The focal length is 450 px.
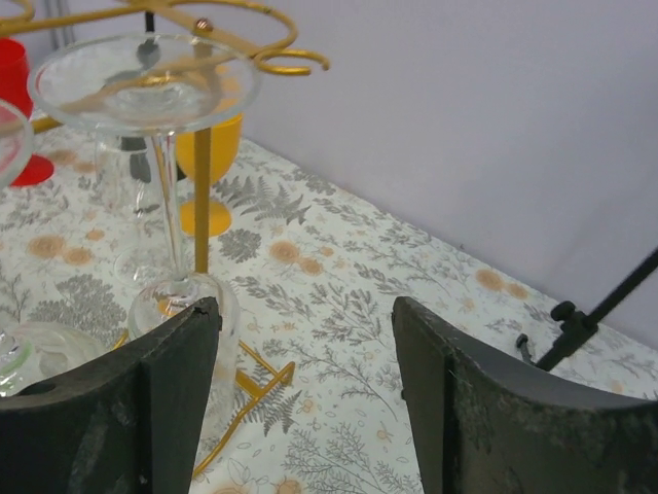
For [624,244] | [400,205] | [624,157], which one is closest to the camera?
[624,157]

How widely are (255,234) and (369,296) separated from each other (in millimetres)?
175

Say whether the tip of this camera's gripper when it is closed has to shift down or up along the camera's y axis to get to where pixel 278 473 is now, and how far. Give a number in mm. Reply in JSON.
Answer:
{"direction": "down", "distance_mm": 183}

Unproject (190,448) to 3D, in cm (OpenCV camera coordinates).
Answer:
(-3.6, 5.2, 11.3)

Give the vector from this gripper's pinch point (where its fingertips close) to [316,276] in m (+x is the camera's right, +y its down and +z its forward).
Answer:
(-0.009, 0.018, 0.422)

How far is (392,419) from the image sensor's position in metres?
0.455

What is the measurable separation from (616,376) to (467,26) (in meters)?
0.458

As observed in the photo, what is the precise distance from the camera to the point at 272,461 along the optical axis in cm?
39.9

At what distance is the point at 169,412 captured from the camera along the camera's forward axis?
96 millimetres

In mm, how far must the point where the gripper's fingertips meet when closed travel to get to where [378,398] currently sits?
353

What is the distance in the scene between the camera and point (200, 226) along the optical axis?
0.310 m

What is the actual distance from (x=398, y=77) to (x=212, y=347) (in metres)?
0.523

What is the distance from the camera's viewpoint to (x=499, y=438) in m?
0.069

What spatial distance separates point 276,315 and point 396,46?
1.189 feet

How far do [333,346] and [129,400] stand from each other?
0.437m

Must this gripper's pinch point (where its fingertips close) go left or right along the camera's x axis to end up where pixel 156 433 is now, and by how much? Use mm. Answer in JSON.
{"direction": "left", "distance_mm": 27}

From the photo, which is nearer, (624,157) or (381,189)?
(624,157)

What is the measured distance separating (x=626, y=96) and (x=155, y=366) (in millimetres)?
549

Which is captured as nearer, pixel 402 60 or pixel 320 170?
pixel 402 60

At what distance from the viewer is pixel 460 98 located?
0.557m

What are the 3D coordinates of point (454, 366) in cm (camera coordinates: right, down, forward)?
(2.5, 2.4, 8.9)

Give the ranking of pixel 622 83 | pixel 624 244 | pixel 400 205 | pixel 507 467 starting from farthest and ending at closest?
1. pixel 400 205
2. pixel 624 244
3. pixel 622 83
4. pixel 507 467

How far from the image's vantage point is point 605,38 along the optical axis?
457mm

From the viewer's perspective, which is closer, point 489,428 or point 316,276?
point 489,428

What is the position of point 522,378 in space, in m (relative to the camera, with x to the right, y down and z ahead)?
(0.035, 0.024, 0.081)

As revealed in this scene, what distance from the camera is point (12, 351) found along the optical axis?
15.5cm

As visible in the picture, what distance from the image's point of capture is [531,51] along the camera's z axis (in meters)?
0.493
